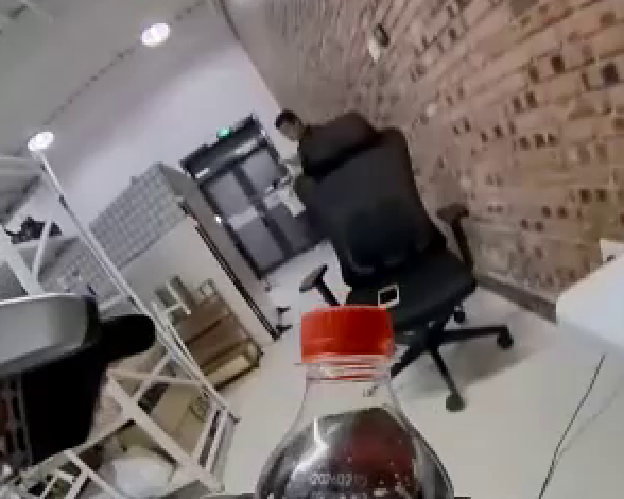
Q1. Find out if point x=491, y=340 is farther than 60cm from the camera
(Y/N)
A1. Y

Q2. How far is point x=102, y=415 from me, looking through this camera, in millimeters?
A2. 1168

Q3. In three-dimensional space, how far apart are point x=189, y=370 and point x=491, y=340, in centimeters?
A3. 157.9

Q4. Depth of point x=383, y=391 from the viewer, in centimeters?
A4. 9.2

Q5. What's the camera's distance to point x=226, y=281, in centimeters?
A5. 258.0

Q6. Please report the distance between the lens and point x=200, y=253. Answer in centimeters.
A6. 255.3

